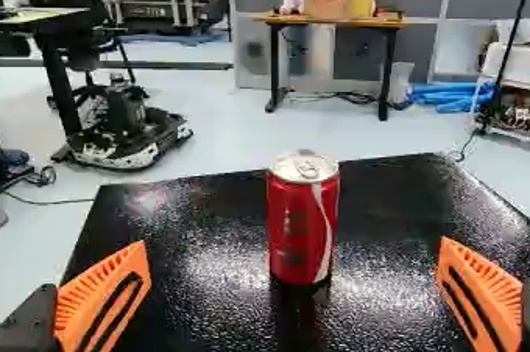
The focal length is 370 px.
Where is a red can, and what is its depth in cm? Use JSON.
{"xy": [303, 178], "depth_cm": 27.2}
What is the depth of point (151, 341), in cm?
26.4
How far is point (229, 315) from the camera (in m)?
0.285
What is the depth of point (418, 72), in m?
3.158
